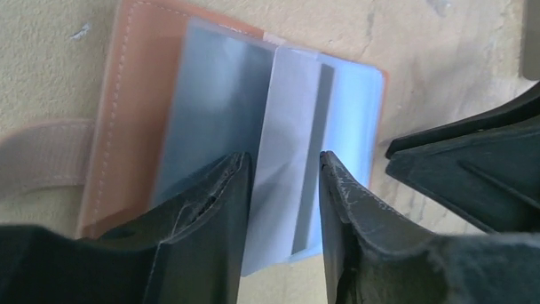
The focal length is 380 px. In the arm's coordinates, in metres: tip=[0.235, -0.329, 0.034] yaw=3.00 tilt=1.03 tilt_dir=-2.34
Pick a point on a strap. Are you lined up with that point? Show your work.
Strap: at (38, 158)
Where the gripper would land if lowered straight down: (263, 155)
Gap right in the image ≈ -0.076 m
Gap up in the image ≈ 0.008 m
Image right, in the arm's axes = (cos(yaw), sin(yaw)) = (cos(3.00), sin(3.00)) = (-0.990, 0.141)
Image up, in the arm's axes = (-sin(yaw), cos(yaw)) = (-0.141, -0.990)
Move = gap right × image right + gap up × image up = -0.076 × (-0.990, 0.141) + 0.008 × (-0.141, -0.990) = (0.074, -0.019) m
New position = tip + move = (0.235, -0.329) + (0.074, -0.019) = (0.309, -0.348) m
Length of the move = √(0.074² + (-0.019)²) = 0.076 m
Lined up (within 0.02 m)? 0.076 ≥ 0.02, so no
